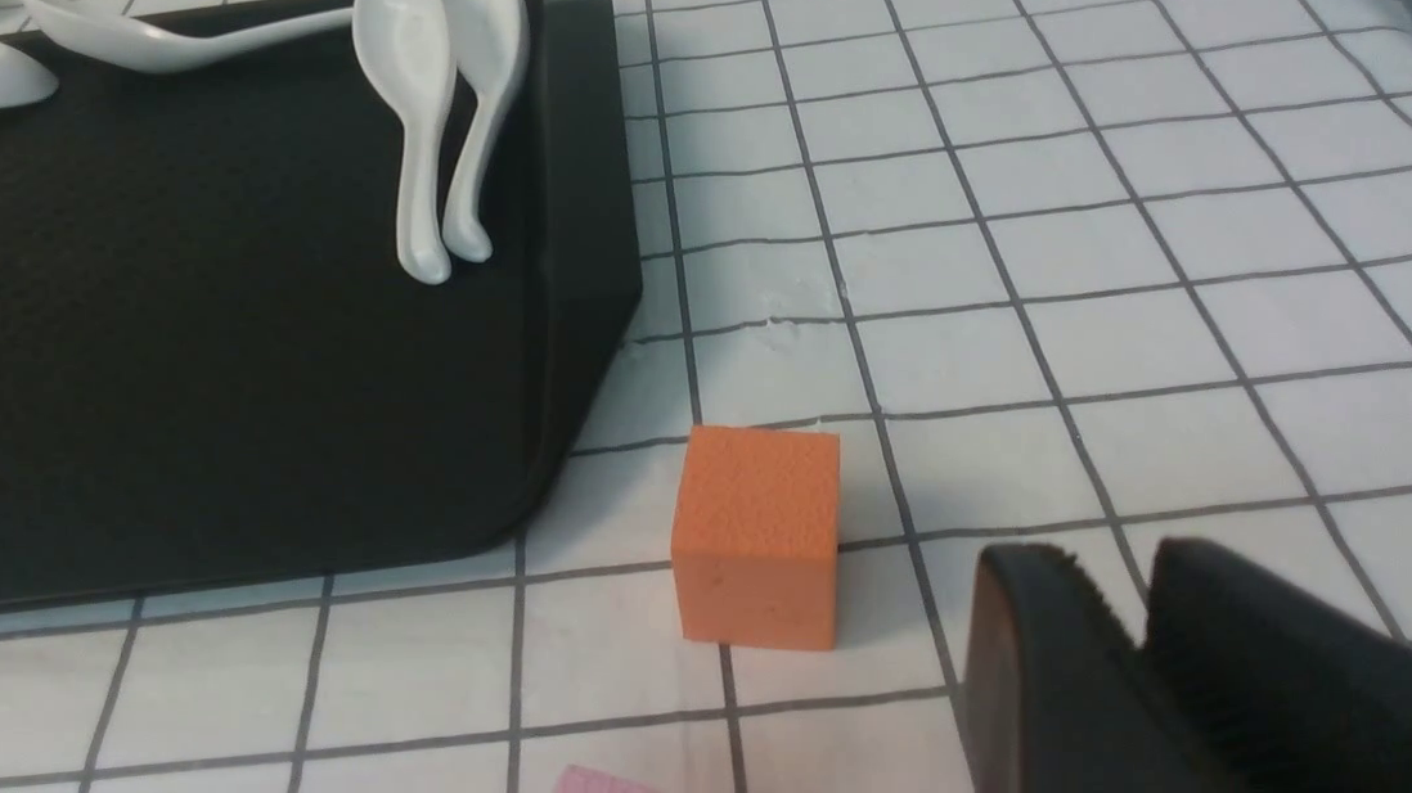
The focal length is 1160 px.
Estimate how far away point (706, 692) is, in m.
0.245
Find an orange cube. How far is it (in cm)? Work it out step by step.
Position in the image: (759, 537)
Edge pixels: (751, 646), (757, 428)
Apparent size = √((757 − 751)² + (646 − 428)²) = 218 px
True size ≈ 4.7 cm
Depth = focal length × true size ÷ apparent size = 1160 × 4.7 ÷ 218 = 25.0 cm
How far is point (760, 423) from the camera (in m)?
0.298
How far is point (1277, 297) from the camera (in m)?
0.311
